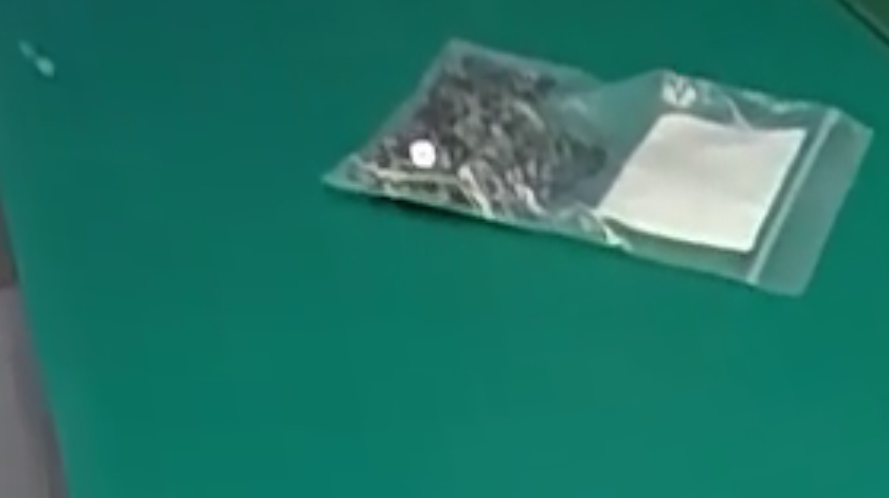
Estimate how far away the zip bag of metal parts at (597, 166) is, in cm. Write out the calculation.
Edges: (395, 107), (841, 211)
Physical size ≈ 14.5 cm
Size in pixels = √((841 − 395)² + (211 − 107)²) = 458 px
Focal length ≈ 1770 px
Depth = focal length × physical size ÷ size in pixels = 1770 × 14.5 ÷ 458 = 56.0 cm
